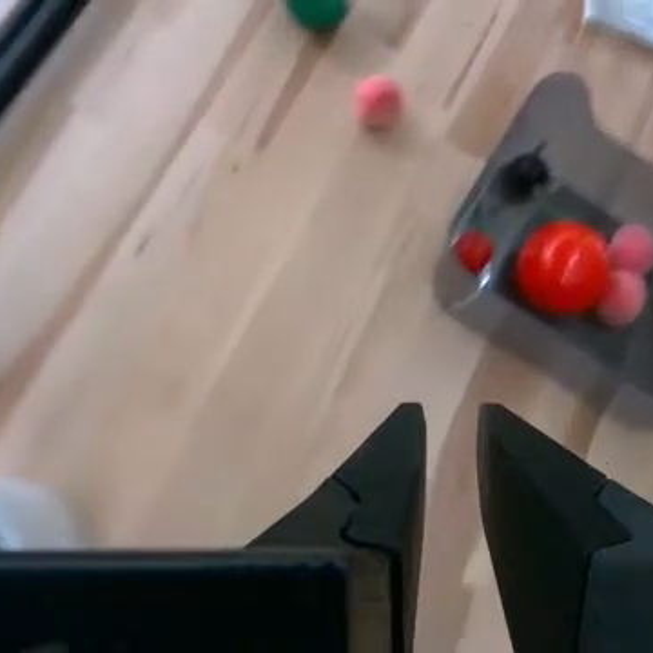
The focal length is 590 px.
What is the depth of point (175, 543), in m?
0.318
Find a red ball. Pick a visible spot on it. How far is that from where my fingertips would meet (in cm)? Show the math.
Where the fingertips would meet: pixel (461, 434), depth ≈ 11.0 cm
Red ball: pixel (561, 265), depth ≈ 34.4 cm
Forward = object depth − fingertip depth = 34.4 − 11.0 = 23.4 cm
Right of the fingertips ≈ 8.0 cm
Down from the fingertips ≈ -5.8 cm
Distance = √(forward² + right² + down²) = √(23.4² + 8.0² + (-5.8)²) = 25.4 cm
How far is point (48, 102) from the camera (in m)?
0.349
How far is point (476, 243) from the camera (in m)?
0.361
